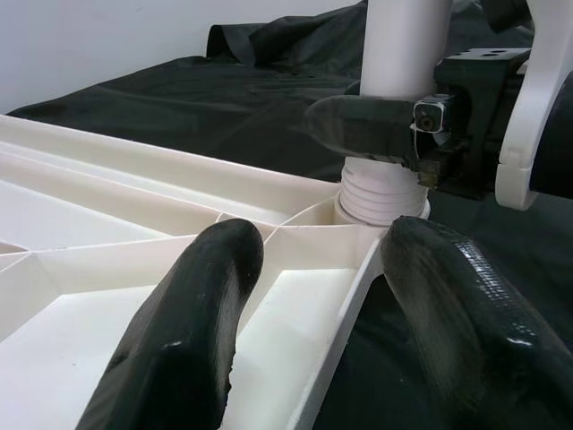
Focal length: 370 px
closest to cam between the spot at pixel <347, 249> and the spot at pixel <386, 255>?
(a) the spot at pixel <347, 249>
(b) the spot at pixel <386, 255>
(b) the spot at pixel <386, 255>

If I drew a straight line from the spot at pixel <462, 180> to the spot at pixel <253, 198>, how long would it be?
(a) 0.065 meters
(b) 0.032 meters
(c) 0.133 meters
(c) 0.133 meters

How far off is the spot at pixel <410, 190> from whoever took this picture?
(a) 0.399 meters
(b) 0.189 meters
(b) 0.189 meters

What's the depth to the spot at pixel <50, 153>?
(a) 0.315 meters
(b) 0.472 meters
(a) 0.315 meters

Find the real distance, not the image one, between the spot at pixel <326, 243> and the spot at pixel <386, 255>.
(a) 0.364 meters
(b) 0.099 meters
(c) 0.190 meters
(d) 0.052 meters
(b) 0.099 meters

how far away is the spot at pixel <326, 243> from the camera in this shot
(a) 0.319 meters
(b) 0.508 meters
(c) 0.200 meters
(c) 0.200 meters

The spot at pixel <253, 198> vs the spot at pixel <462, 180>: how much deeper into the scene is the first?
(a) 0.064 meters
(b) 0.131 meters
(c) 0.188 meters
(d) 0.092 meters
(d) 0.092 meters

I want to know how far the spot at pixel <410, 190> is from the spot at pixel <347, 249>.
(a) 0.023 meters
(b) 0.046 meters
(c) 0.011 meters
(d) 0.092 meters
(b) 0.046 meters

